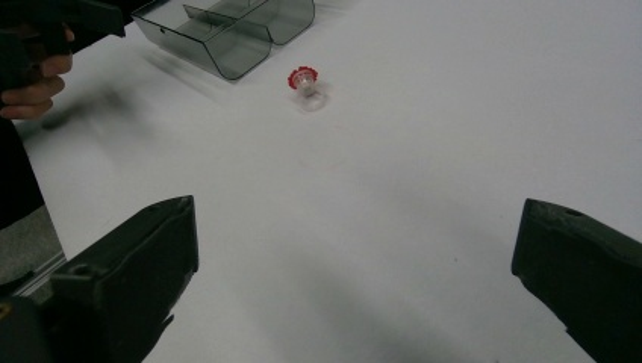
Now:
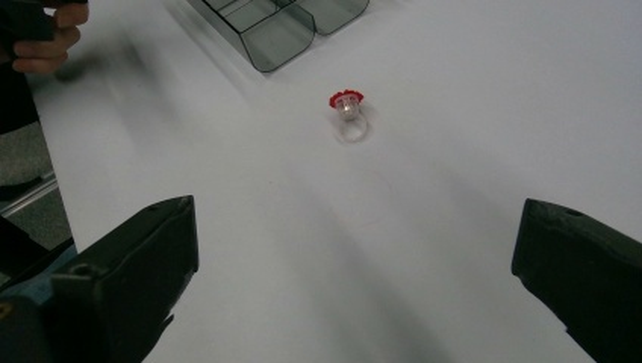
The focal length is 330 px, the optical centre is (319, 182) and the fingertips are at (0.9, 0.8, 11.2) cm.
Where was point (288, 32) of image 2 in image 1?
[249, 49]
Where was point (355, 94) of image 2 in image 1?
[308, 70]
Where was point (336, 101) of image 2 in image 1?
[294, 80]
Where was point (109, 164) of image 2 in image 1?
[93, 180]
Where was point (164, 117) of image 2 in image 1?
[142, 135]
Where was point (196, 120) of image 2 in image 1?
[172, 130]
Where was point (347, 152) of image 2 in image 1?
[309, 120]
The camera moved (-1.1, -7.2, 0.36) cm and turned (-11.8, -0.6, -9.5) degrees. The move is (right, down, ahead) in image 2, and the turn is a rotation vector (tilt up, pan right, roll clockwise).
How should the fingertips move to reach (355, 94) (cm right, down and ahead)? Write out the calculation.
Same point in image 1: (308, 70)
Lens distortion: small
Without the rotation = (308, 70) rotated by (11.8, 0.6, 9.5) degrees = (337, -12)
Disparity in y = -12 − 94 = -106 px
Pixels from centre = -12 − 182 = -194 px
Depth = (focal length × move down − pixels from centre × move ahead) ÷ disparity = (330 × (-7.2) − (-194) × 0.36) ÷ (-106) = (-2376 − (-69.84)) ÷ (-106) = -2306.16 ÷ (-106) = 21.8 cm
Right of the camera = (x − centre x) × depth ÷ focal length = (355 − 319) × 21.8 ÷ 330 = 2.4 cm
Down from the camera = (y − centre y) × depth ÷ focal length = (94 − 182) × 21.8 ÷ 330 = -5.8 cm
From the fingertips = (right, down, depth) − fingertips = (2.4, -5.8, 21.8) − (0.9, 0.8, 11.2) = (1.5, -6.6, 10.6) cm
Would the fingertips close on that exact spot? no
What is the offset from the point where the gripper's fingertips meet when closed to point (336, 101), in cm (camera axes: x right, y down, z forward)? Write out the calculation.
Same point in image 1: (294, 80)
Lens distortion: small
Without the rotation = (294, 80) rotated by (11.8, 0.6, 9.5) degrees = (320, -3)
Disparity in y = -3 − 101 = -104 px
Pixels from centre = -3 − 182 = -185 px
Depth = (focal length × move down − pixels from centre × move ahead) ÷ disparity = (330 × (-7.2) − (-185) × 0.36) ÷ (-104) = (-2376 − (-66.6)) ÷ (-104) = -2309.4 ÷ (-104) = 22.2 cm
Right of the camera = (x − centre x) × depth ÷ focal length = (336 − 319) × 22.2 ÷ 330 = 1.1 cm
Down from the camera = (y − centre y) × depth ÷ focal length = (101 − 182) × 22.2 ÷ 330 = -5.4 cm
From the fingertips = (right, down, depth) − fingertips = (1.1, -5.4, 22.2) − (0.9, 0.8, 11.2) = (0.2, -6.2, 11.0) cm
Would the fingertips close on that exact spot? no
